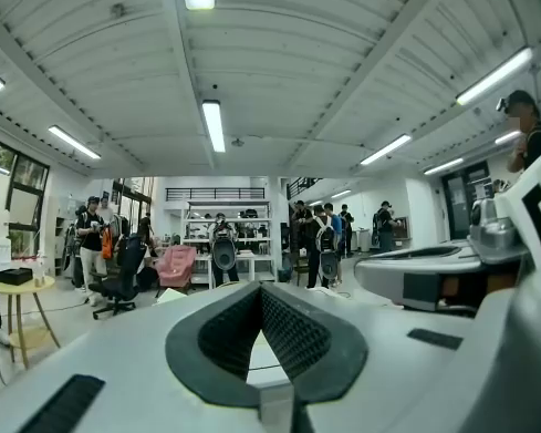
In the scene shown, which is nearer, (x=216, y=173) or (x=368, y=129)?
(x=368, y=129)

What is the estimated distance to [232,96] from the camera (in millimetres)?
1769

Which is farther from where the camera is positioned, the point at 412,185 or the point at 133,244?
the point at 412,185

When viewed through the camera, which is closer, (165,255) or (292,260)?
(165,255)

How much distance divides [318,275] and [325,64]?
315.0 centimetres

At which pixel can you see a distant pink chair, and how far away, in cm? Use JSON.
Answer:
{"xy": [175, 265], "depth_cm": 284.4}

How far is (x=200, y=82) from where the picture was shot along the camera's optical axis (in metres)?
1.46

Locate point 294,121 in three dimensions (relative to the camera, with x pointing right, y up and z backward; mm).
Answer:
(403, 1491, -2371)

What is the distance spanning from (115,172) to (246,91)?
4.00 meters

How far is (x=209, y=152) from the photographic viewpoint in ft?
9.39

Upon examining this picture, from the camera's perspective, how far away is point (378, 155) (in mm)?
2756

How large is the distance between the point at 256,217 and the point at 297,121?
6.876ft

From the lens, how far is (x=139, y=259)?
1737mm

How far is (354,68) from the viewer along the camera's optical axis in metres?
1.35

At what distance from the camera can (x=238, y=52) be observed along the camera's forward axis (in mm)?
1164

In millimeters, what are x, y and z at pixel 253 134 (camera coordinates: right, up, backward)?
(-277, 1432, -2686)

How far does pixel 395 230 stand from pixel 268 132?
437.1 centimetres

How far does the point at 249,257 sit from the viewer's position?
279.1 centimetres
